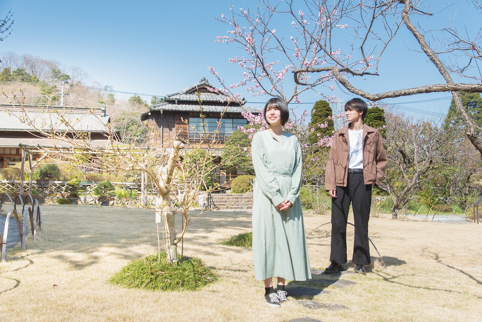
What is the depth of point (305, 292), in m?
2.906
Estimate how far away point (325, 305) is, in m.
2.584
